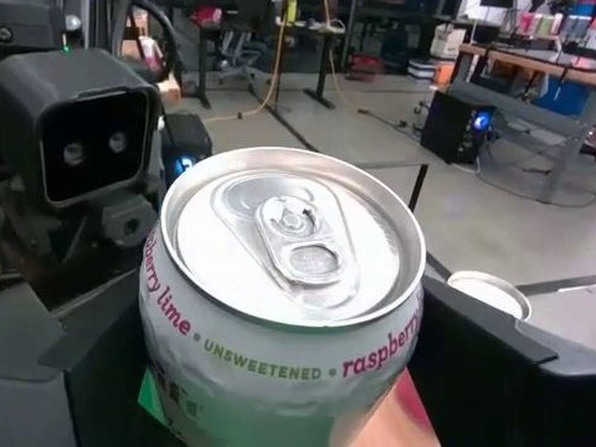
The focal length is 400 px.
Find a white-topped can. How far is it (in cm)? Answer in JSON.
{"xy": [283, 267], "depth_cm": 7.6}
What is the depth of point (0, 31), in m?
0.168
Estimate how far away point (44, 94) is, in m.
0.130
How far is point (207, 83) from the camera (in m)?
4.361
